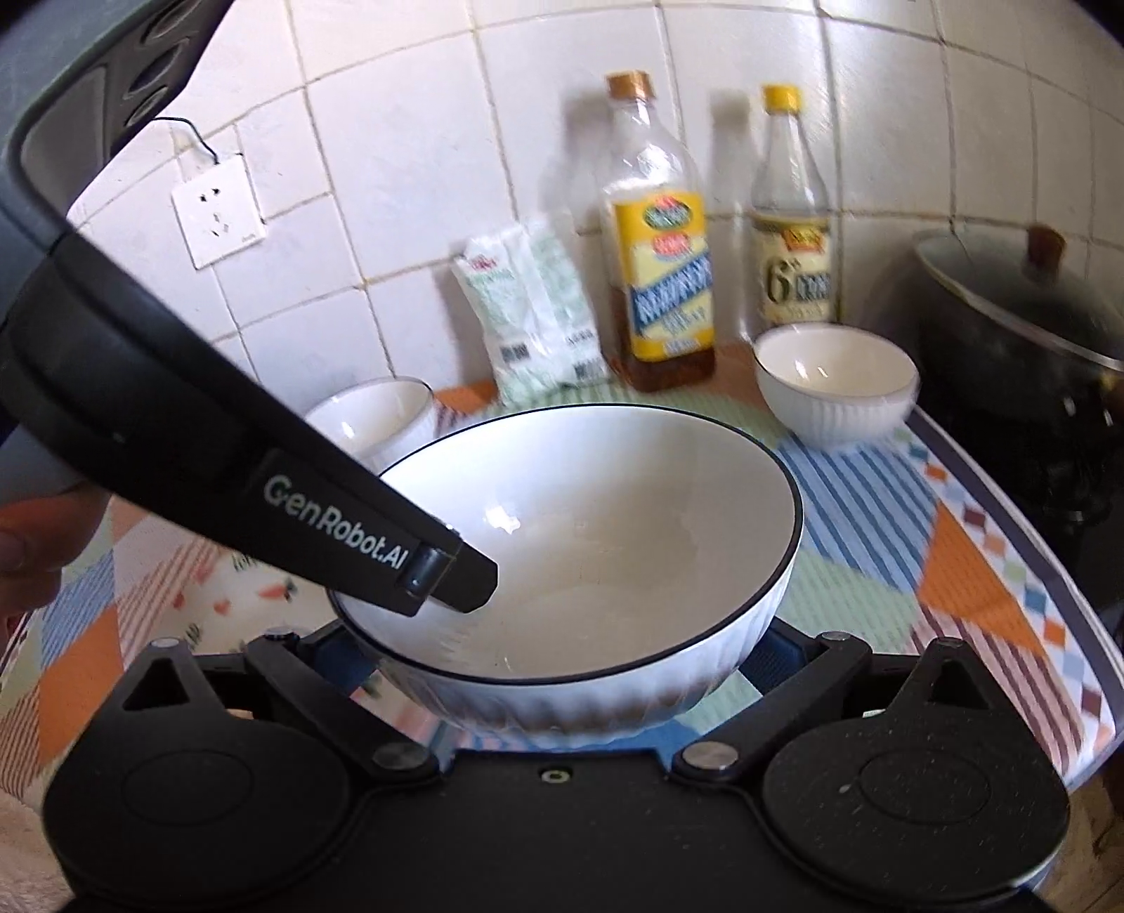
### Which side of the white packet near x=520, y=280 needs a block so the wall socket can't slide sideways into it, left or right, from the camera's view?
left

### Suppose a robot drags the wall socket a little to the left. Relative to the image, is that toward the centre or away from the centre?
away from the centre

